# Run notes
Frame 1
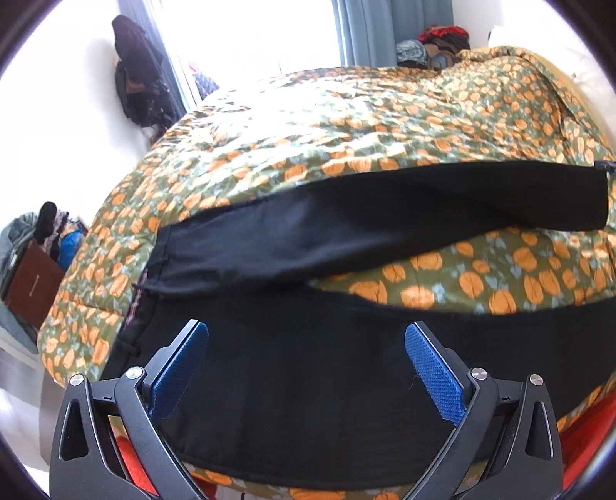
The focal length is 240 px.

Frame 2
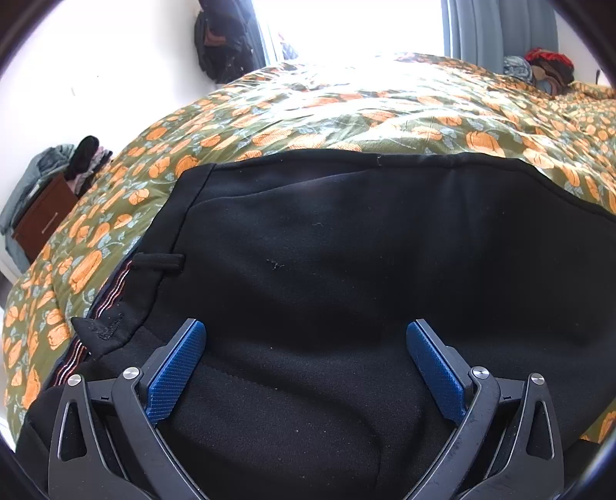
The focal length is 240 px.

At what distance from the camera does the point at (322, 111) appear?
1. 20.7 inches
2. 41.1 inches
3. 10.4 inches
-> 3
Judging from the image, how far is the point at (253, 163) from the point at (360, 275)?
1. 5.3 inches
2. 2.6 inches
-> 1
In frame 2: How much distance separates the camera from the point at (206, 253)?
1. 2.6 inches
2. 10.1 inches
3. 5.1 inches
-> 3
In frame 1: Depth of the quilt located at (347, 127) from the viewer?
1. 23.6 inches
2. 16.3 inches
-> 1
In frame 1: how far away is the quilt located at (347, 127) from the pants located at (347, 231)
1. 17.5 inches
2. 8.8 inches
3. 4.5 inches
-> 1
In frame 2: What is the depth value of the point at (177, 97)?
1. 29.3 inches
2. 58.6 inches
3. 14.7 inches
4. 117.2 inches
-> 2
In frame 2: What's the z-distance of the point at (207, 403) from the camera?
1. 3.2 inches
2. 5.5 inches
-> 1
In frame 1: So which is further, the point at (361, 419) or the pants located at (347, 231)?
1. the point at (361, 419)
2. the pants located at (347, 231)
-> 2
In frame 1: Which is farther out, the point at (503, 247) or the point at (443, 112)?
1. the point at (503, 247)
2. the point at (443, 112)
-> 2
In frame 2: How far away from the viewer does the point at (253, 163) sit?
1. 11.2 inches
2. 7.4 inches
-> 2
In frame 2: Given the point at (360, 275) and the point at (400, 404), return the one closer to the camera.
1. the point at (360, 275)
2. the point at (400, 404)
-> 2
